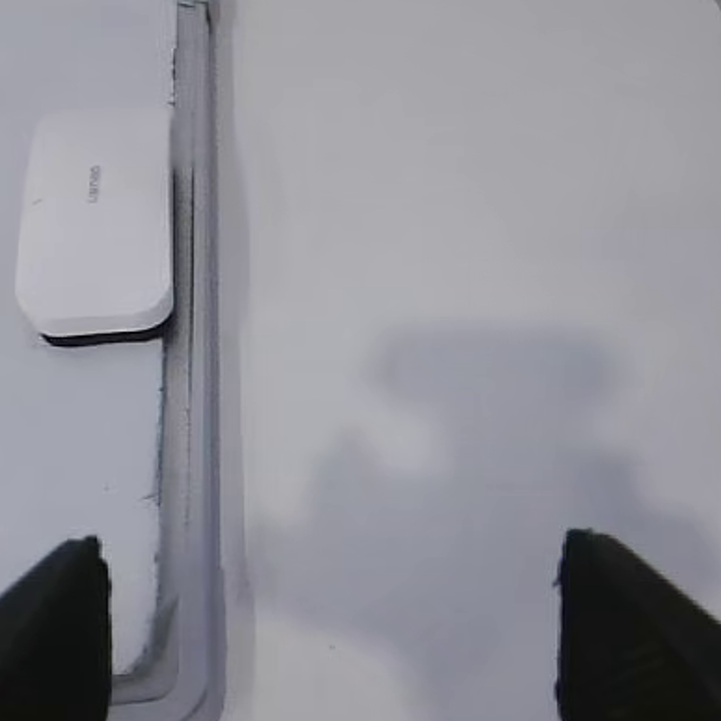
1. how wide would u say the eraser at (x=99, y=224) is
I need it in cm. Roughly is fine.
I'd estimate 6 cm.
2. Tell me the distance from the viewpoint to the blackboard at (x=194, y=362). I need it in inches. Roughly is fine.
15 in.
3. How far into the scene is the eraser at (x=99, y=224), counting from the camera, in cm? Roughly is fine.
That's 38 cm.
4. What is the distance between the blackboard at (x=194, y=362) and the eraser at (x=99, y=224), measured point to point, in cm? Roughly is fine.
My estimate is 7 cm.
